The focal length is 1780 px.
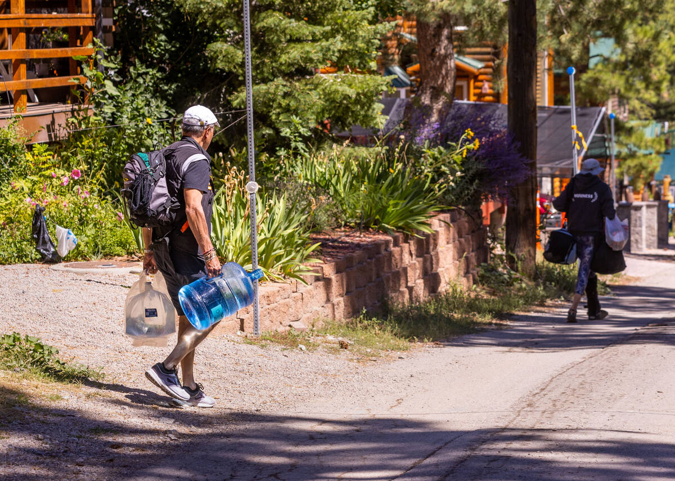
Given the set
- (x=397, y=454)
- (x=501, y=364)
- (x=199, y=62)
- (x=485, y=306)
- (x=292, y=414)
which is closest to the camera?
(x=397, y=454)

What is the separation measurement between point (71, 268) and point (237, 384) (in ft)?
14.7

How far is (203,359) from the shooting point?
44.8 ft

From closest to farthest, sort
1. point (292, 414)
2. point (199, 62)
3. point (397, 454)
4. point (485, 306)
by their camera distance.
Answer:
point (397, 454) → point (292, 414) → point (485, 306) → point (199, 62)

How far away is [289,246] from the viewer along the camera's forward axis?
17578 mm

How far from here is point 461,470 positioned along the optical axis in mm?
8820

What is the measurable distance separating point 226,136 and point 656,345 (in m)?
10.1

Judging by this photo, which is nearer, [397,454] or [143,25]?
[397,454]

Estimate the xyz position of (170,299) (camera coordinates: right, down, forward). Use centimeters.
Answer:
(-108, 38, 1148)

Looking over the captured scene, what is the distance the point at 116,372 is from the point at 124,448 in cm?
287

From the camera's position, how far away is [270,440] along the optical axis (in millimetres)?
10312

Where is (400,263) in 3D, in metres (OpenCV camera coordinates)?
(0.77, 0.27, 21.80)

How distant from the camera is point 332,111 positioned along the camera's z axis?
24.9m

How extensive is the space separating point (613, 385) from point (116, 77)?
13.0 metres

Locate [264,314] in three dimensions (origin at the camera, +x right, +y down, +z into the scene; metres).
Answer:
(-0.65, 0.66, 15.79)

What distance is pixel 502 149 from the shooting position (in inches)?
1021

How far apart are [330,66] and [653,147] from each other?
128ft

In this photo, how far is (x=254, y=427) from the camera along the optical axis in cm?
1089

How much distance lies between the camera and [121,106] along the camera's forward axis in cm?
2359

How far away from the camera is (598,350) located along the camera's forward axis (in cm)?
1684

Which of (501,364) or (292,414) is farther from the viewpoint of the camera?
(501,364)

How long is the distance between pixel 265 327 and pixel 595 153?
3644cm

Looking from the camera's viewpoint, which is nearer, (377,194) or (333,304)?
(333,304)
